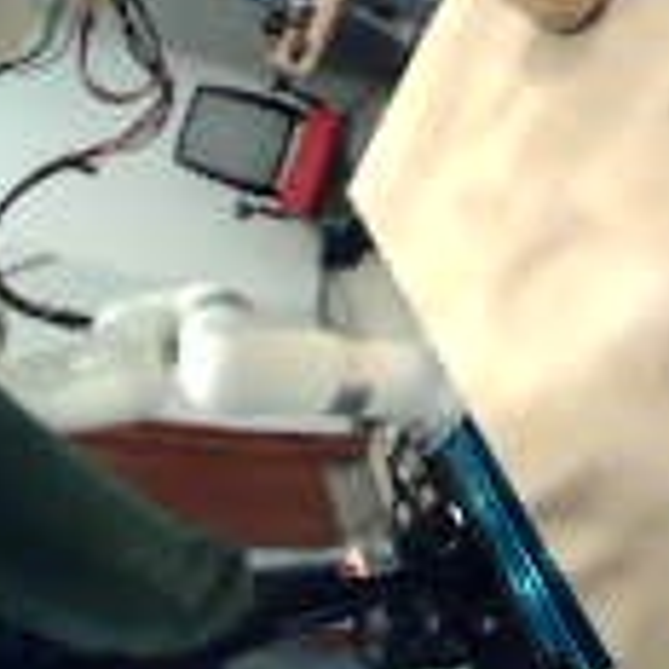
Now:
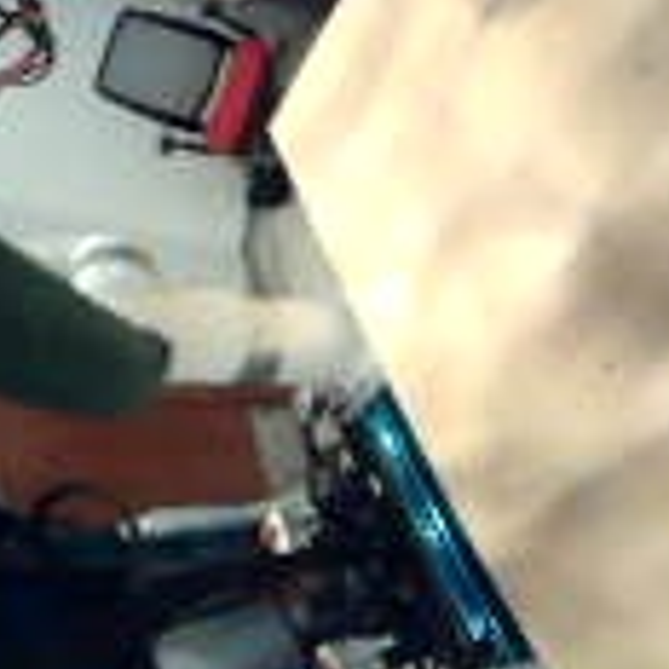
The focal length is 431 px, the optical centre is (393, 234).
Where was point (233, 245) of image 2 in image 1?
[309, 303]
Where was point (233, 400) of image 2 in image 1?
[311, 455]
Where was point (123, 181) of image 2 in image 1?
[207, 245]
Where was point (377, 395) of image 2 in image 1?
[459, 427]
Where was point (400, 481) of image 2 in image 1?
[481, 508]
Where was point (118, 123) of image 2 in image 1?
[199, 192]
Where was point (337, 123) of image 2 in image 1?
[412, 184]
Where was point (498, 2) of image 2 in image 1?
[546, 67]
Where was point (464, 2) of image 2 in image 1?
[515, 70]
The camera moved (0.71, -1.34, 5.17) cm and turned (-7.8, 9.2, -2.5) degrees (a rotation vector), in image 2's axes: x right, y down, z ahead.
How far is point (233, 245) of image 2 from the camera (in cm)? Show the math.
Match in image 1: (309, 303)
Lens distortion: small
With the camera's turn undone = (309, 303) rotated by (7.8, -9.2, 2.5) degrees = (234, 240)
Shift in y = 240 - 245 = -5 px, too small to triangulate
Estimated depth ≈ 230.6 cm
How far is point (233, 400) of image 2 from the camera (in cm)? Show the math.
Match in image 1: (311, 455)
Lens distortion: too large to triangulate
Estimated depth ≈ 173.6 cm
